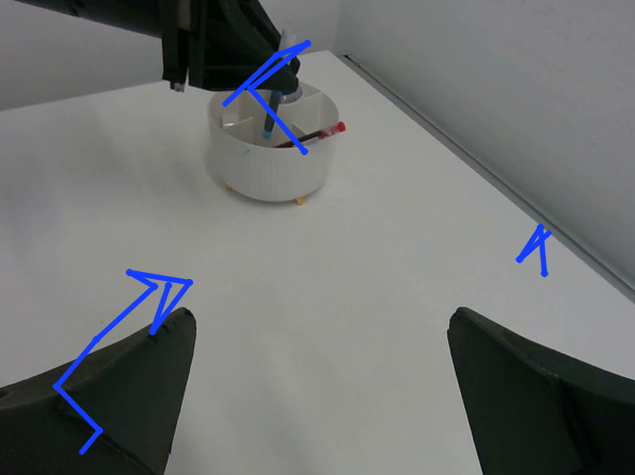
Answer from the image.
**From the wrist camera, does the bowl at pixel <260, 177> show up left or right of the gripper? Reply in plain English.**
Should be left.

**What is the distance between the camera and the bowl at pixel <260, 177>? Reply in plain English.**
It's 45.7 centimetres away.

